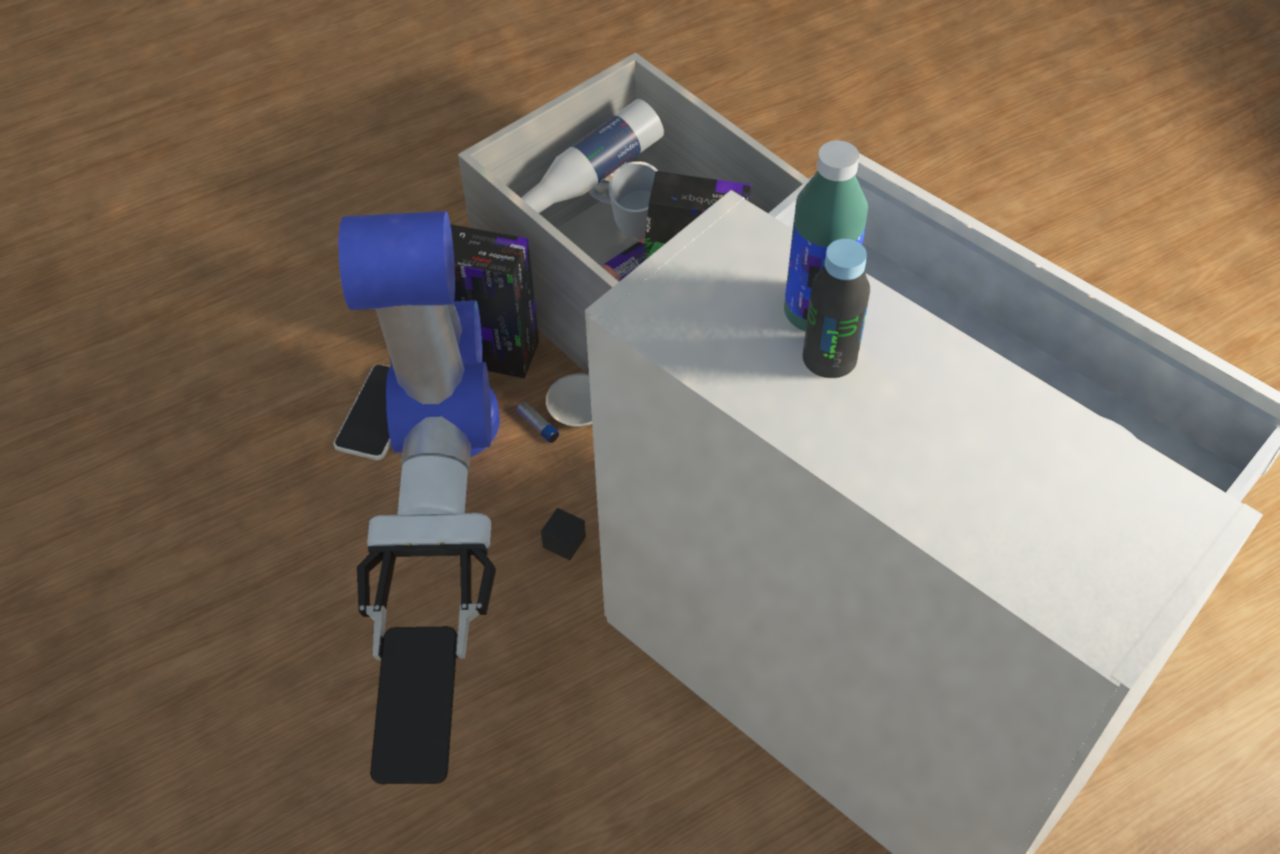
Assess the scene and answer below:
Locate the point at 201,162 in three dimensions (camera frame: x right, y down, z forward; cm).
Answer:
(-65.8, -39.7, 206.6)

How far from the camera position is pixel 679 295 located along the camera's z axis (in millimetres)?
1179

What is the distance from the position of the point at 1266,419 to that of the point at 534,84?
1343mm

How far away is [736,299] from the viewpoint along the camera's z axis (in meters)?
1.176

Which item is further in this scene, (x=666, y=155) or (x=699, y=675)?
(x=666, y=155)

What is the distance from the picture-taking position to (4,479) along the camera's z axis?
172.9 centimetres

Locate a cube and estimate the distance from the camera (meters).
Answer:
[563,534], 1.628 meters

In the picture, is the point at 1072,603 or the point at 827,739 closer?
the point at 1072,603

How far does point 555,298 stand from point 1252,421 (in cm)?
88.8

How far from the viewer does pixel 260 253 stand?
195.4cm

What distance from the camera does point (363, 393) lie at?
179.3 cm

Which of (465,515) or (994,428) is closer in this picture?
(994,428)

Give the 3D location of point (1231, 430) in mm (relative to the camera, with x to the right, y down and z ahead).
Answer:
(502, 3, 1169)

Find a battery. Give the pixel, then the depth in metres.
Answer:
(537, 422), 1.751 metres

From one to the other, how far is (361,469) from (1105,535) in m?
0.990

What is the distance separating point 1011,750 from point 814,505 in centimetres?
26.1

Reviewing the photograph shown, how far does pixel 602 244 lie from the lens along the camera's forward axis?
6.410 feet

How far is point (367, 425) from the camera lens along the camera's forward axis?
1763 mm

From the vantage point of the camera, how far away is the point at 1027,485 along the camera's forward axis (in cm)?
106.0
